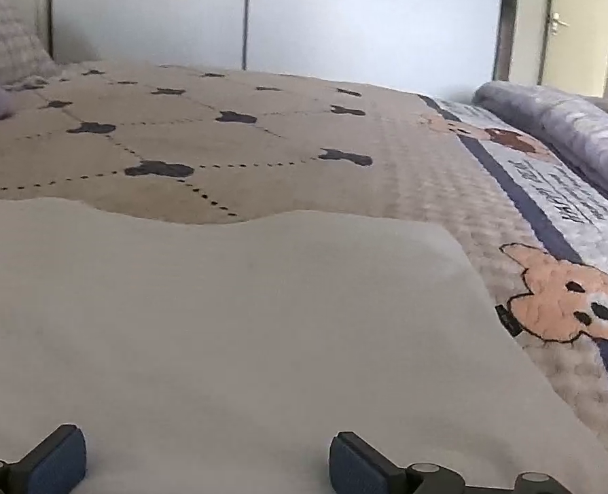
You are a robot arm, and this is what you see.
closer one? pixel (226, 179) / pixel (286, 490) Pixel (286, 490)
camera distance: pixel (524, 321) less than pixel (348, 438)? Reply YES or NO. NO
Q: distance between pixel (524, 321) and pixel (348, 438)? ~7.5 in
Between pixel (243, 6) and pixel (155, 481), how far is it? ~70.7 in
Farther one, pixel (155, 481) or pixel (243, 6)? Pixel (243, 6)
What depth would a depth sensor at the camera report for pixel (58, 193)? ~14.7 in
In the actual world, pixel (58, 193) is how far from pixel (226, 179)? ~5.7 in
